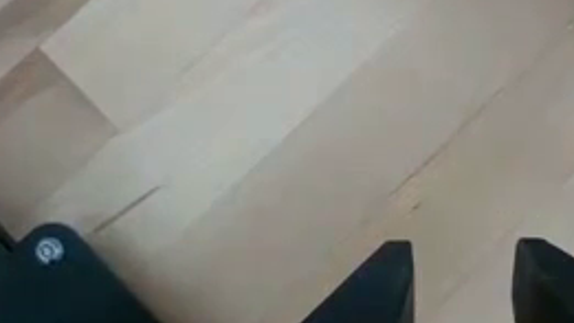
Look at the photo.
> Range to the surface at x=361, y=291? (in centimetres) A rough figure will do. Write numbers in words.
nine centimetres
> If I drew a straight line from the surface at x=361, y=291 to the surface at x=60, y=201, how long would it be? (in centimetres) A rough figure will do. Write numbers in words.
twenty-four centimetres
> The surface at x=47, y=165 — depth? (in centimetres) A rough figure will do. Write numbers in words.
thirty centimetres
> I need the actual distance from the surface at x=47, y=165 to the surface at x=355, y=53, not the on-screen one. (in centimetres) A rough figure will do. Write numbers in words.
thirteen centimetres
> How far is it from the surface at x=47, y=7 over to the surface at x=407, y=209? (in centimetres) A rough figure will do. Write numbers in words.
seventeen centimetres
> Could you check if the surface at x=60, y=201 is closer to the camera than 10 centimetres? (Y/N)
N
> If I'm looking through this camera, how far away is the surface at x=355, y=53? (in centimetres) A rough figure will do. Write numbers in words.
thirty centimetres
